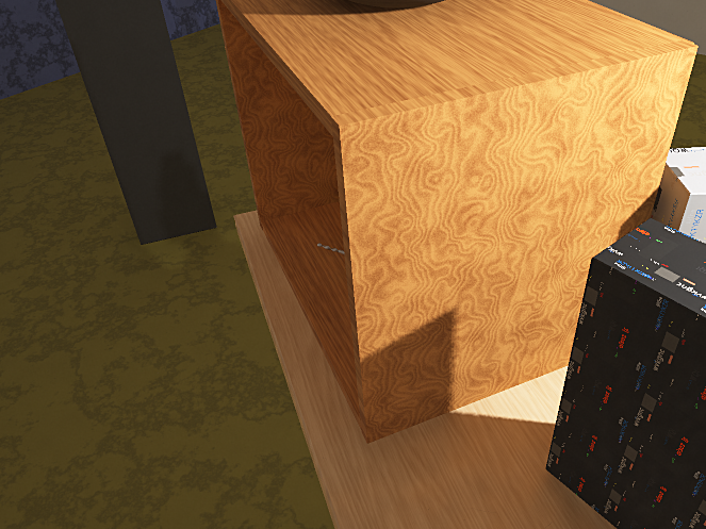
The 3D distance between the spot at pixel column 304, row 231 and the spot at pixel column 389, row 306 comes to 34.2 cm.
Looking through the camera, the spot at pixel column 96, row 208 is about 261.0 cm away.
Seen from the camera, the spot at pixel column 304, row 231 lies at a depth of 77.8 cm.
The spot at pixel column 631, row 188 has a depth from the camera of 48.1 cm.
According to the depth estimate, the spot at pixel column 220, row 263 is 226.1 cm from the camera.
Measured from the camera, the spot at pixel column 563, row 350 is 57.7 cm away.
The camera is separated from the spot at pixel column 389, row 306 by 45.5 cm.
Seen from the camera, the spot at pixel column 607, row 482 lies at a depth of 45.1 cm.
